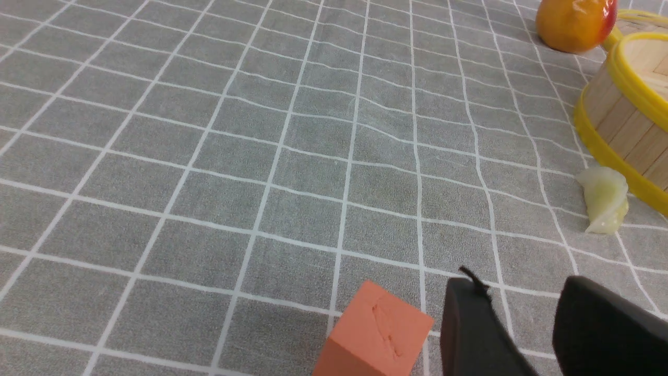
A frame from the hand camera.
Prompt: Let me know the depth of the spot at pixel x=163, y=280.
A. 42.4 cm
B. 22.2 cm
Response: B

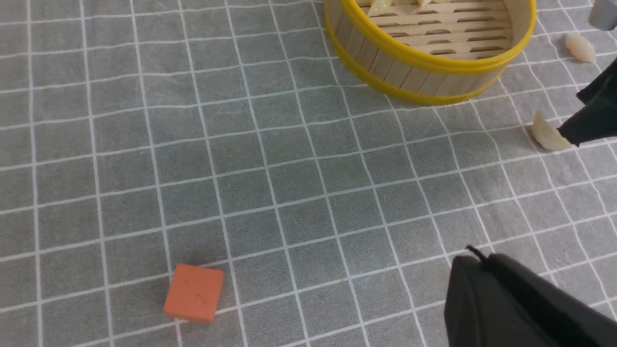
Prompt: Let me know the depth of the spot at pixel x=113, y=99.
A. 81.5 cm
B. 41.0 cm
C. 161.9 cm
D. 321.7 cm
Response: B

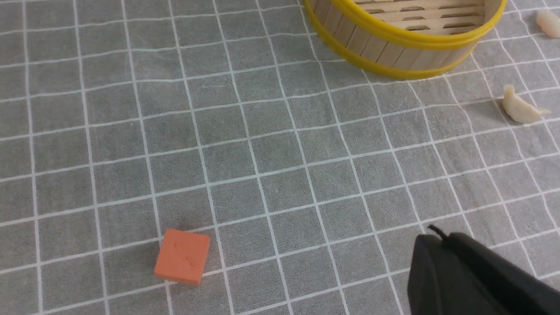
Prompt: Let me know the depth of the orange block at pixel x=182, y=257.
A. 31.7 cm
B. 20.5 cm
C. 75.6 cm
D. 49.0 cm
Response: A

